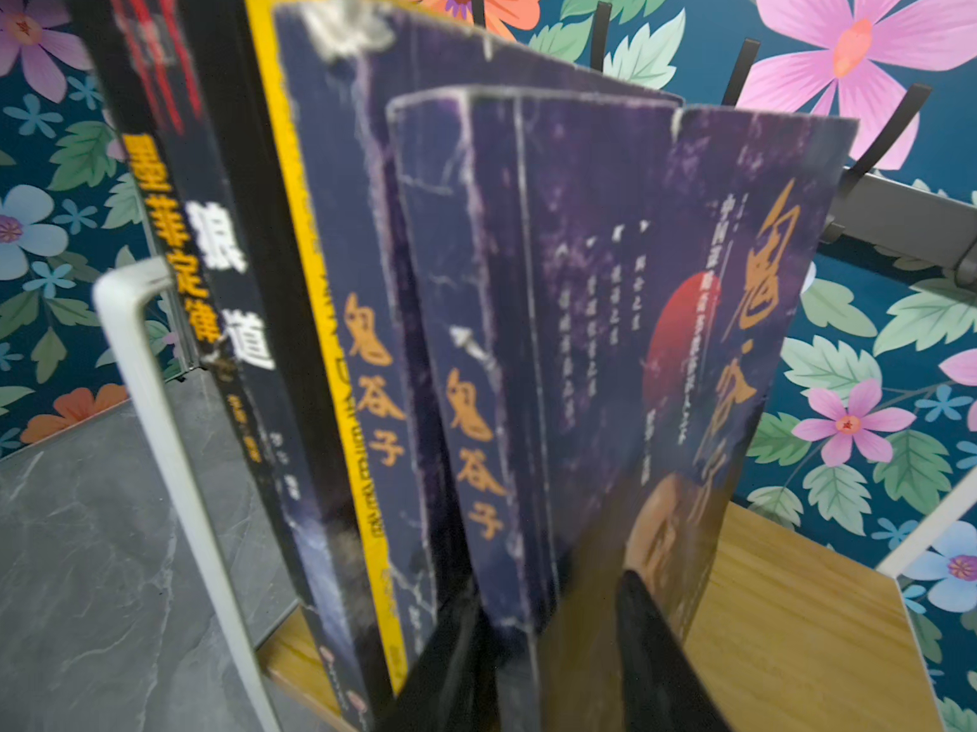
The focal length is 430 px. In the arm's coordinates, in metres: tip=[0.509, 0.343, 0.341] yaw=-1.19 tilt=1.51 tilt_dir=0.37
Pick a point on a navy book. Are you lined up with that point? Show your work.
Navy book: pixel (618, 225)
Going straight down, the gripper lands at: (541, 592)
Offset right in the picture ≈ -0.004 m
Offset up in the picture ≈ 0.012 m
Picture right, in the arm's axes = (cos(yaw), sin(yaw)) = (cos(-1.19), sin(-1.19)) = (0.372, -0.928)
Picture up, in the arm's axes = (-sin(yaw), cos(yaw)) = (0.928, 0.372)
Move = offset right × picture right + offset up × picture up = -0.004 × (0.372, -0.928) + 0.012 × (0.928, 0.372) = (0.010, 0.008) m
New position = tip + move = (0.509, 0.343) + (0.010, 0.008) = (0.519, 0.351) m
Length of the move = √(0.010² + 0.008²) = 0.013 m
Lined up (within 0.02 m)? 0.013 < 0.02, so yes
